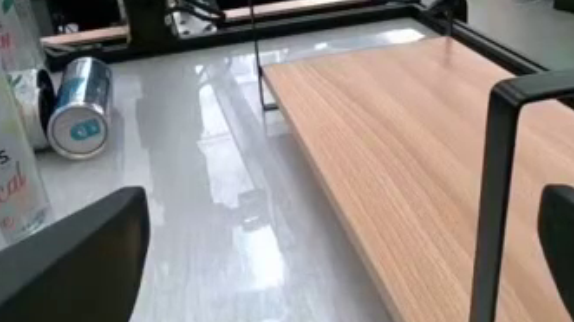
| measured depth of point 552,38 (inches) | 122.3 |
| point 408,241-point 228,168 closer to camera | point 408,241 |
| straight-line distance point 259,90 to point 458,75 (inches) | 8.3 |
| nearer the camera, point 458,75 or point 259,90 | point 458,75 |
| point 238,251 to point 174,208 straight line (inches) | 2.9 |
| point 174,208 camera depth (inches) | 16.5 |
